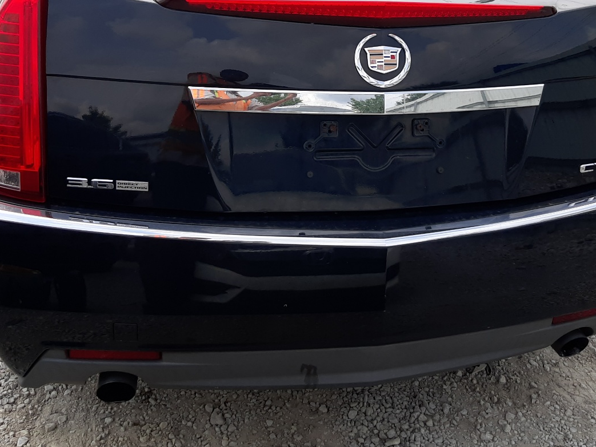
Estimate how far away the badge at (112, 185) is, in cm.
133.5
